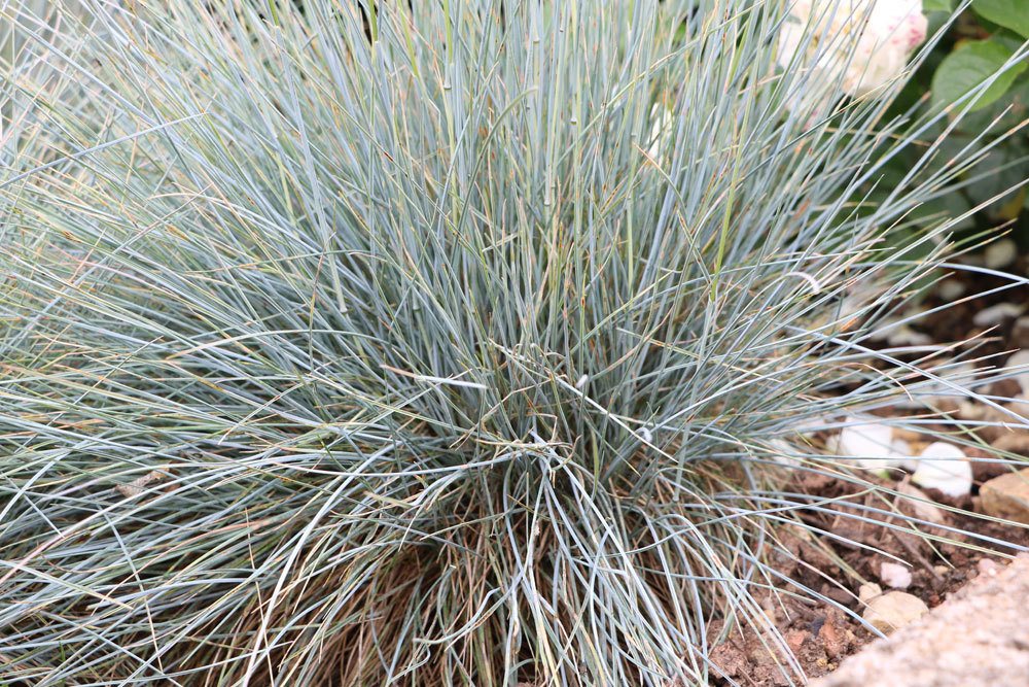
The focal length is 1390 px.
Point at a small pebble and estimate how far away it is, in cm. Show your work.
Location: (893, 611)
Endpoints: (862, 617), (927, 606)
Apparent size = √((927 - 862)² + (617 - 606)²) = 66 px
True size ≈ 3.2 cm
Distance = focal length × true size / apparent size = 1390 × 3.2 / 66 = 67.4 cm
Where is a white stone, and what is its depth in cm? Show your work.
Location: (867, 445)
Endpoints: (840, 433), (901, 459)
Apparent size = √((901 - 840)² + (459 - 433)²) = 66 px
True size ≈ 3.8 cm
Distance = focal length × true size / apparent size = 1390 × 3.8 / 66 = 80.0 cm
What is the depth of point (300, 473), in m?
0.66
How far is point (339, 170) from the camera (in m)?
0.67
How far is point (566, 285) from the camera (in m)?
0.63
